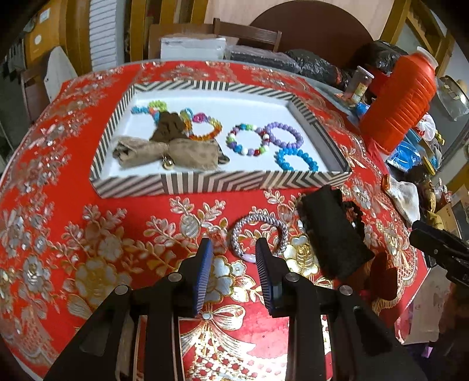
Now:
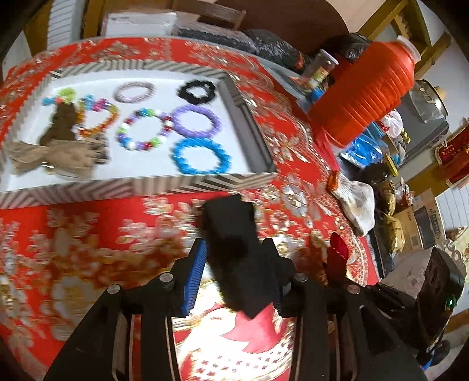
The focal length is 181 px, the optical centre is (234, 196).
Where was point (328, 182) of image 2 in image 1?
[381, 184]
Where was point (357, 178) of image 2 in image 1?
[403, 180]
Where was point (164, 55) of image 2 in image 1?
[232, 78]
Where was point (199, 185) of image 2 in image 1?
[306, 180]
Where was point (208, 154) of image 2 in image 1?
[301, 160]
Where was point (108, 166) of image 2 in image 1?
[227, 165]
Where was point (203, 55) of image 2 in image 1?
[262, 78]
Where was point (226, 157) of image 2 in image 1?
[314, 163]
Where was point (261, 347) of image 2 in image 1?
hidden
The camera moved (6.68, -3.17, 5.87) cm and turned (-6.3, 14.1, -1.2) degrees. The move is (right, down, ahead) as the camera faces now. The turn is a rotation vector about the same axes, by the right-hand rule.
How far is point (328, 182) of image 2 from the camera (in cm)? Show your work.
Match in image 1: (381, 184)
Lens distortion: too large to triangulate
Depth by eye ≈ 29.8 cm
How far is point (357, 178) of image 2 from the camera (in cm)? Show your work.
Match in image 1: (403, 180)
Lens distortion: too large to triangulate
Depth by eye ≈ 37.1 cm
